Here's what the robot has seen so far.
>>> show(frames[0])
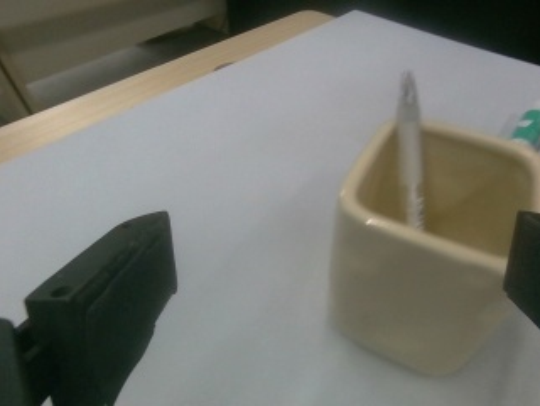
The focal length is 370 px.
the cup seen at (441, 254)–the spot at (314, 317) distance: 4.7 inches.
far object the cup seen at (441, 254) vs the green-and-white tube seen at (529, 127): The green-and-white tube.
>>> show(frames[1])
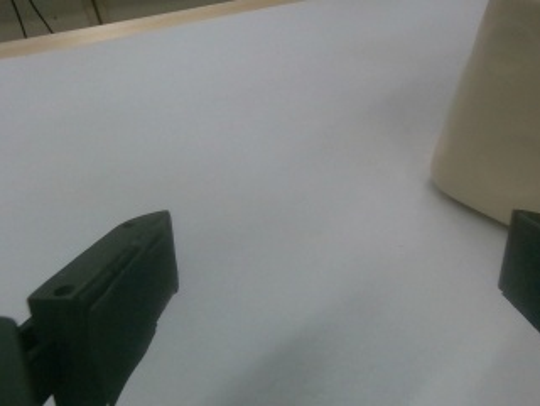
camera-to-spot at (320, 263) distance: 7.0 inches.
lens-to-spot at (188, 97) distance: 11.2 inches.
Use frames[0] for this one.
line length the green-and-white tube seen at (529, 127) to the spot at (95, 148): 15.7 inches.
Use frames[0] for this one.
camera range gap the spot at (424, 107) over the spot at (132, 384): 6.9 inches.
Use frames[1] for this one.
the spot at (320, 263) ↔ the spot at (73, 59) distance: 11.3 inches.
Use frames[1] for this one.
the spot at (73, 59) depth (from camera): 12.9 inches.
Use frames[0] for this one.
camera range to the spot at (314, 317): 8.9 inches.
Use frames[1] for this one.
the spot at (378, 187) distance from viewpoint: 8.4 inches.
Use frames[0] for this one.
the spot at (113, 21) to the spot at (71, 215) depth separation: 44.5 inches.
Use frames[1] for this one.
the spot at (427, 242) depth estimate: 7.2 inches.
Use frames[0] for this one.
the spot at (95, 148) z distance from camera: 14.0 inches.
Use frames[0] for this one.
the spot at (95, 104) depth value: 17.6 inches.
